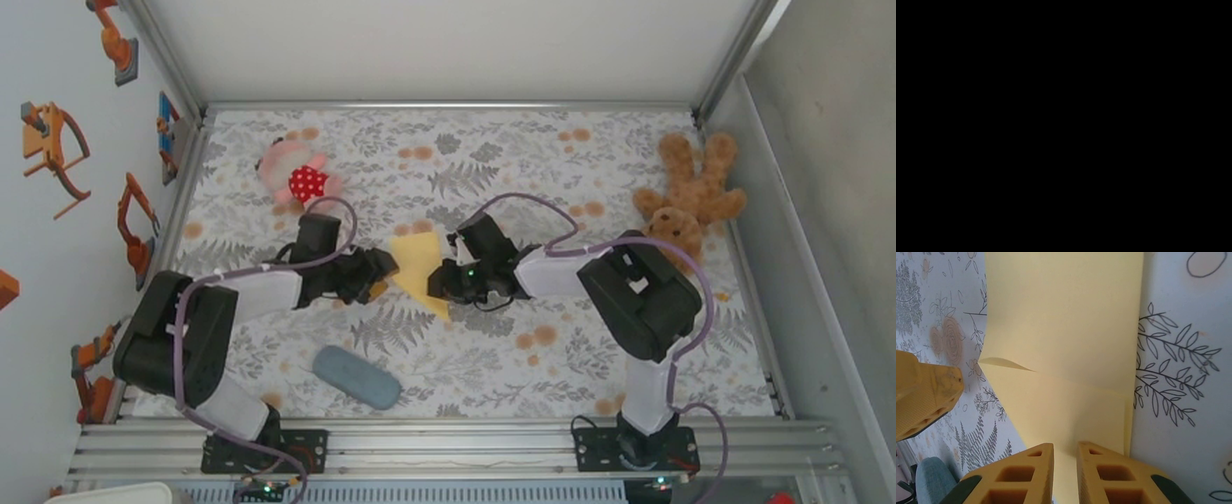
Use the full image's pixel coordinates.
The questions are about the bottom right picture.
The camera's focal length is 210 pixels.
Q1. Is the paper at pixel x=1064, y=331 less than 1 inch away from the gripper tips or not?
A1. No

